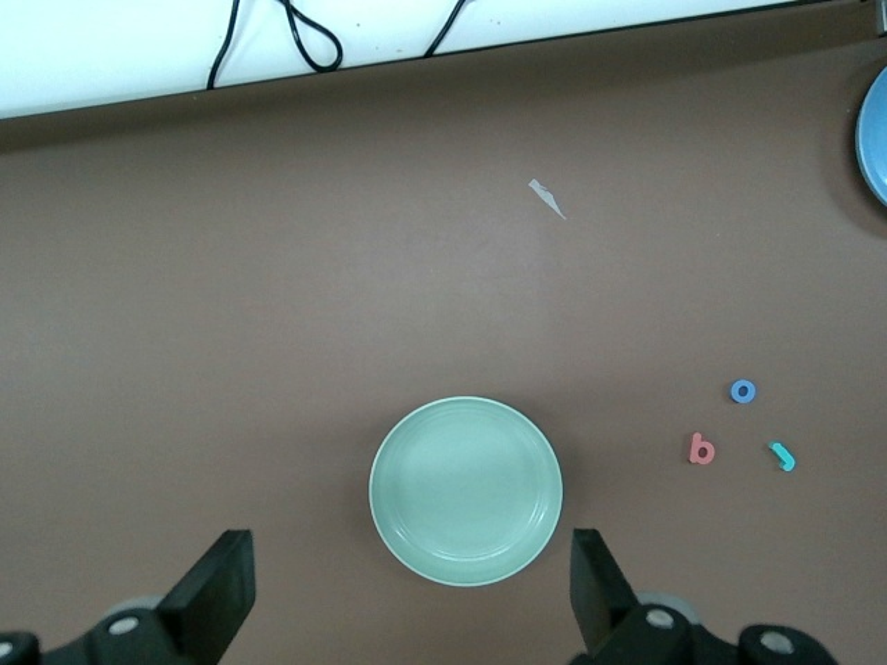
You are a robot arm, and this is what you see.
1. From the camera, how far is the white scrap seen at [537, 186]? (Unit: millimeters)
~565 mm
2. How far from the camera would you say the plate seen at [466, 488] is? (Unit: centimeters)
~56.9 cm
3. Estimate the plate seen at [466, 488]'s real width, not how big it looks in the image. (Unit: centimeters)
~19.8 cm
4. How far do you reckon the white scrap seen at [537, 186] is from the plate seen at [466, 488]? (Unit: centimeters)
~32.8 cm
